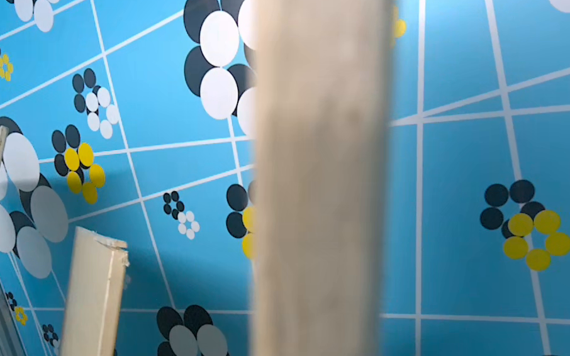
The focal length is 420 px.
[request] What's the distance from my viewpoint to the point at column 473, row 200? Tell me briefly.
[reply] Roughly 406 mm.
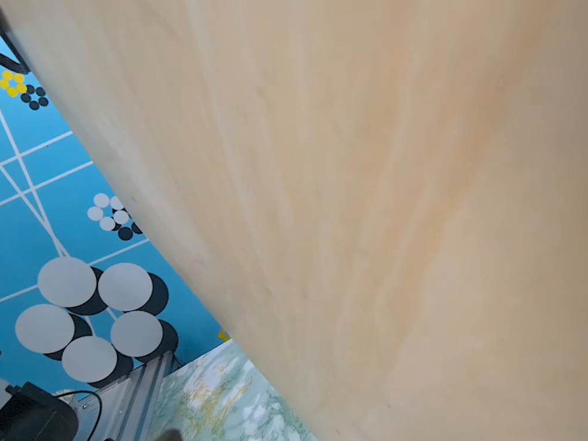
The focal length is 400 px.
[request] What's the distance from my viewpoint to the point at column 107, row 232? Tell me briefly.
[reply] Roughly 649 mm.
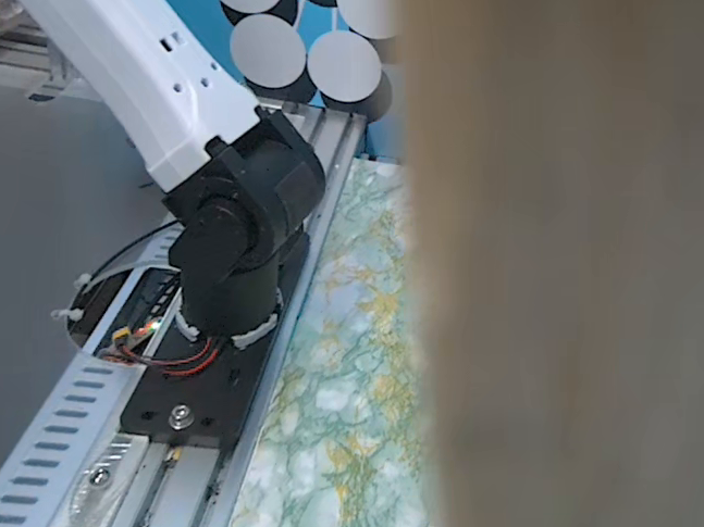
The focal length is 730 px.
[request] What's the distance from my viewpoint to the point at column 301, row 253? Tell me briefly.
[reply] Roughly 635 mm.
